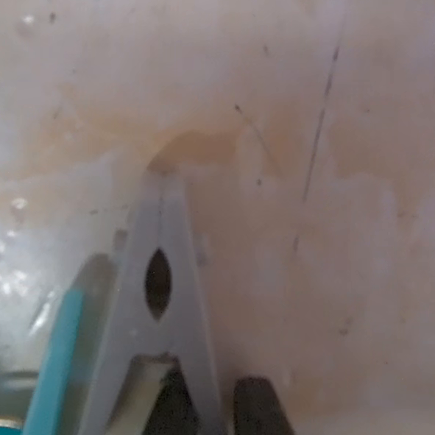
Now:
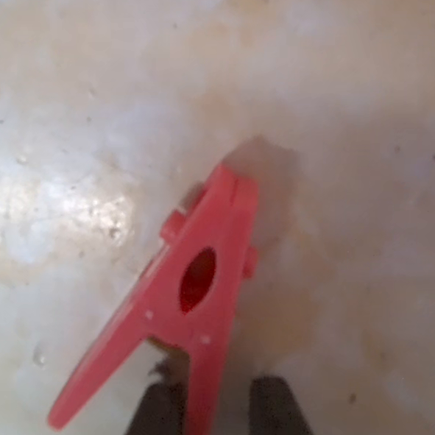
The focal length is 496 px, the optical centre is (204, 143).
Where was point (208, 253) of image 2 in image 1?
moved
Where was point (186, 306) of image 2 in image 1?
moved
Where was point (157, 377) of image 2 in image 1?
on the gripper
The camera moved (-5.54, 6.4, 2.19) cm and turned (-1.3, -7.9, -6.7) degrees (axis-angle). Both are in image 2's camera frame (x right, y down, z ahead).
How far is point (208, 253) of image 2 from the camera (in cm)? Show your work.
In image 1: it moved, so can't triangulate
Depth by eye: about 8.8 cm
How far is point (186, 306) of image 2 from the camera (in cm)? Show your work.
In image 1: it moved, so can't triangulate
Depth by eye: about 8.8 cm
